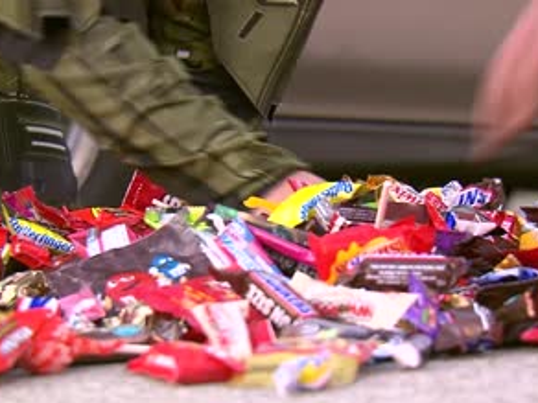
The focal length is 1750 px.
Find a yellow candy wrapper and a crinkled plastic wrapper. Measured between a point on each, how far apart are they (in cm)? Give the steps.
Yellow candy wrapper: pixel (297, 370), depth ≈ 117.1 cm
Crinkled plastic wrapper: pixel (135, 260), depth ≈ 143.8 cm
Offset across the image ≈ 14.5 cm
Depth offset = 143.8 − 117.1 = 26.7 cm
Distance = √(offset across the image² + depth offset²) = √(14.5² + 26.7²) = 30.4 cm
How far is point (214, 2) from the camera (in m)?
1.832
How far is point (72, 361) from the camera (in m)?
1.290
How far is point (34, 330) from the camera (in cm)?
125.5
